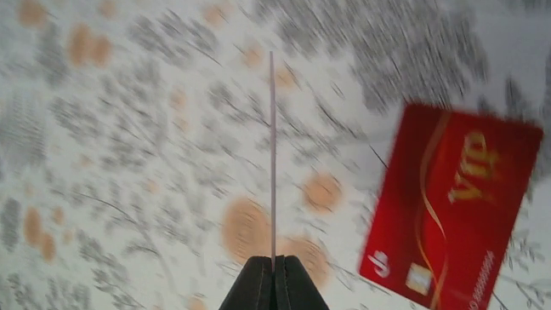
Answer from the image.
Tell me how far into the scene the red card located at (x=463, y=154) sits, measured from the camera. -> The depth is 15.0 centimeters.
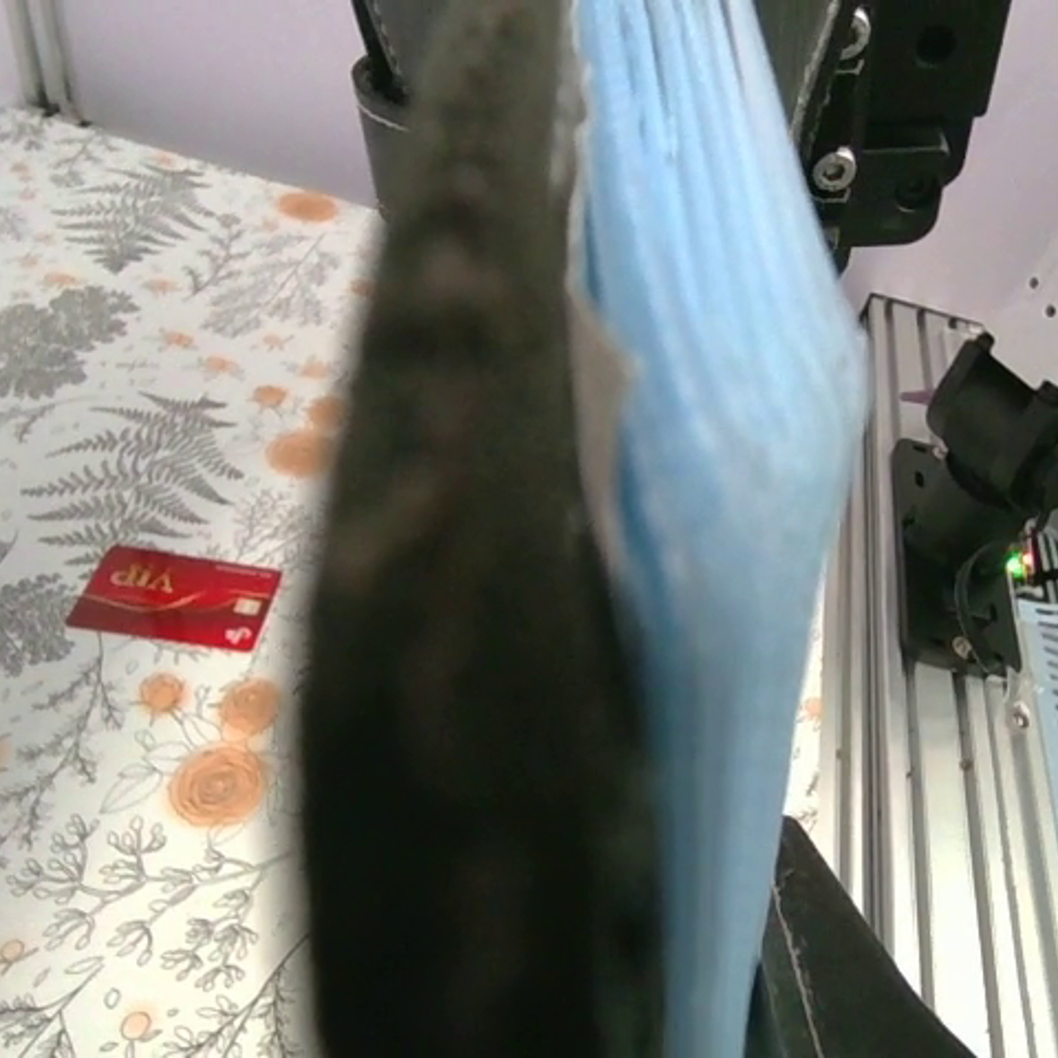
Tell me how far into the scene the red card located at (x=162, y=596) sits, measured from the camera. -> The depth is 46.3 centimeters.
